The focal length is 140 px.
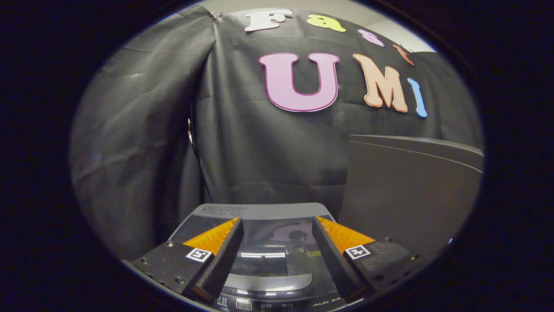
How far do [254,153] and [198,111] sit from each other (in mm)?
211

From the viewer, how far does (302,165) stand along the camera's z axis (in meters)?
0.354

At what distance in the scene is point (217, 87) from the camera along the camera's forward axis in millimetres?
310

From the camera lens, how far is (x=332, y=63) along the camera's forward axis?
0.306 m

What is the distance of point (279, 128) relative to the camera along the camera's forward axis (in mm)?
340

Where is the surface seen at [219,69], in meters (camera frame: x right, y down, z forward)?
(-0.179, -0.308, 0.302)

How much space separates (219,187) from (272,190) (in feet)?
0.468

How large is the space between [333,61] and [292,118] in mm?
266

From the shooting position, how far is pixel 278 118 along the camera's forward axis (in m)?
0.337

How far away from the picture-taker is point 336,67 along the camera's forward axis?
0.313 m

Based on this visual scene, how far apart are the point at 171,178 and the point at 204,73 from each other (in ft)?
1.185

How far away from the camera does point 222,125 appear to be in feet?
1.088

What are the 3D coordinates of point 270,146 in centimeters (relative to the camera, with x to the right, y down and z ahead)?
(-2.4, -4.2, 34.4)

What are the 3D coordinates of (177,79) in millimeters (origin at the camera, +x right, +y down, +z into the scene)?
(-283, -258, 243)

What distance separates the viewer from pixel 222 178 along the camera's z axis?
1.131 ft

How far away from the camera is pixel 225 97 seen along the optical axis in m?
0.320

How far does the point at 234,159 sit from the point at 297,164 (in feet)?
0.522

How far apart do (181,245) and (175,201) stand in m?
0.322
